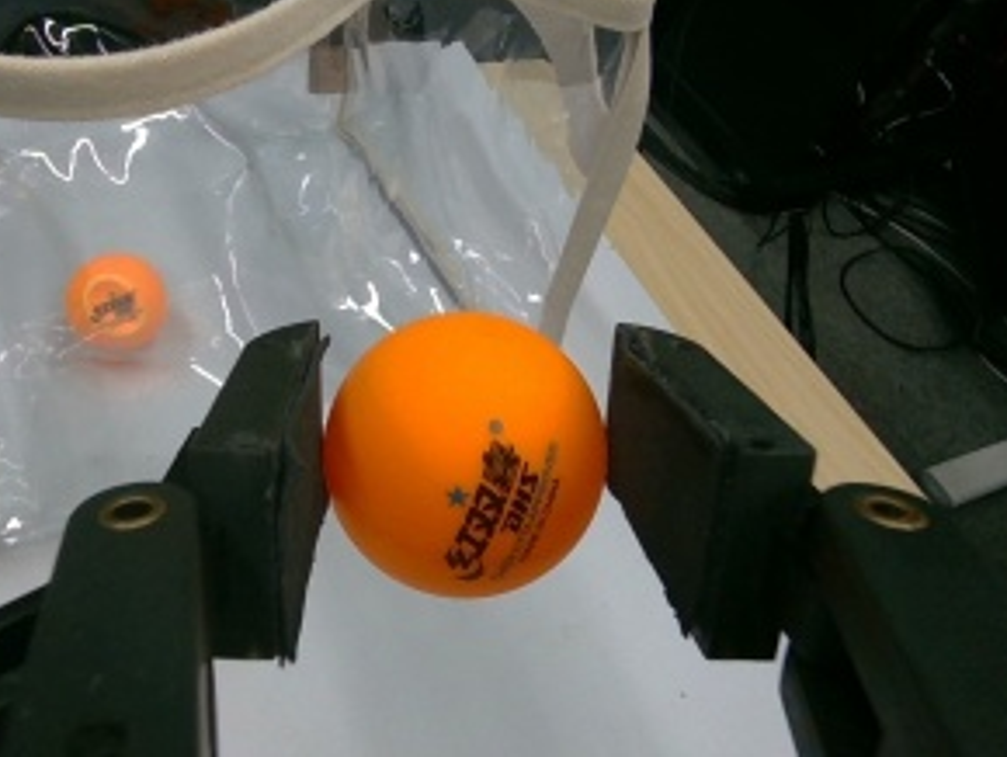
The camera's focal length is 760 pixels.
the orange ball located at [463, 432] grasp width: 3 cm.
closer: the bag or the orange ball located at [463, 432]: The orange ball.
